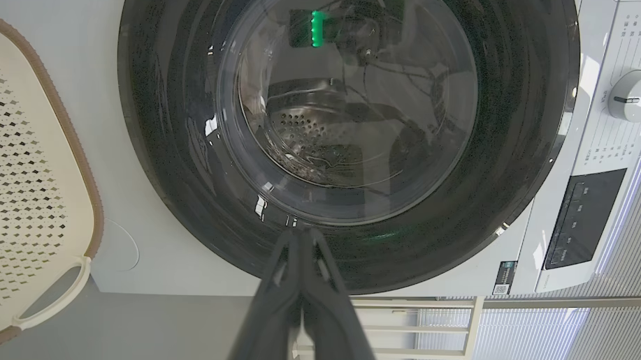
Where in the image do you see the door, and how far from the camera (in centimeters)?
(165,109), 35.3 centimeters

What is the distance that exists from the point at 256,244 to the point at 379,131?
204 millimetres

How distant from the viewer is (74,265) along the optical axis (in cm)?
37.7

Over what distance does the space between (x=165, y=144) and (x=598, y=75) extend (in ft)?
1.481

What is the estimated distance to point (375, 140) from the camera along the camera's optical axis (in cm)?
41.4

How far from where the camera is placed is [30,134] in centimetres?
37.3

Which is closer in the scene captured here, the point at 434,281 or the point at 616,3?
the point at 616,3

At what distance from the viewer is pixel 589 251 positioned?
1.392ft

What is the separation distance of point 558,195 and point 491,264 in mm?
116

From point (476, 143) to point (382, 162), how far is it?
0.350 ft

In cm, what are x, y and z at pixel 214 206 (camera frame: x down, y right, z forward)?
(3.2, -12.6, 39.9)

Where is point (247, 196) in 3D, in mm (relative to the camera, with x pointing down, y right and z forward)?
(21, -91, 417)

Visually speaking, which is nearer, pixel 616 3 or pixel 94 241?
pixel 616 3

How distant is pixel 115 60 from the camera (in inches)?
14.37

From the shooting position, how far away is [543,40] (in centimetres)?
29.7

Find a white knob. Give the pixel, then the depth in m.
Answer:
[632, 96], 0.323 m

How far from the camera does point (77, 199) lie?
40.7 cm

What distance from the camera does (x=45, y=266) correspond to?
367 millimetres
